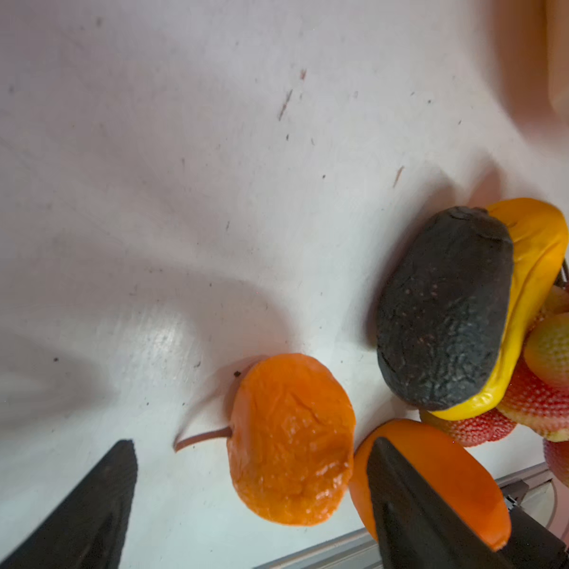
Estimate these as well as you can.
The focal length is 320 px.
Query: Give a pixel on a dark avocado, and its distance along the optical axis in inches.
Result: (442,310), 5.1 in
